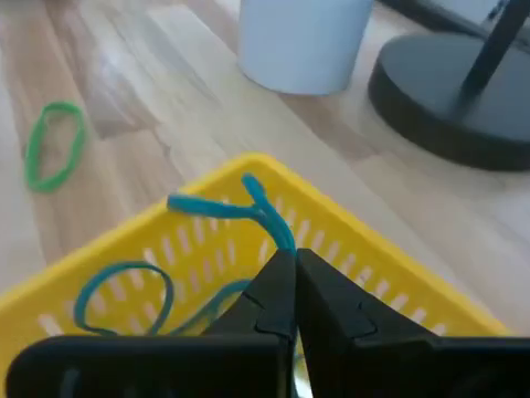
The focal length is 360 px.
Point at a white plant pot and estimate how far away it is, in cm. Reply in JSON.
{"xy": [300, 37], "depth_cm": 24.4}
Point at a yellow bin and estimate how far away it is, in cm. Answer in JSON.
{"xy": [212, 252], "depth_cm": 15.1}
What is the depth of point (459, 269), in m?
0.185
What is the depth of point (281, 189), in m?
0.134
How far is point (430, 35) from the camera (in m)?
0.309
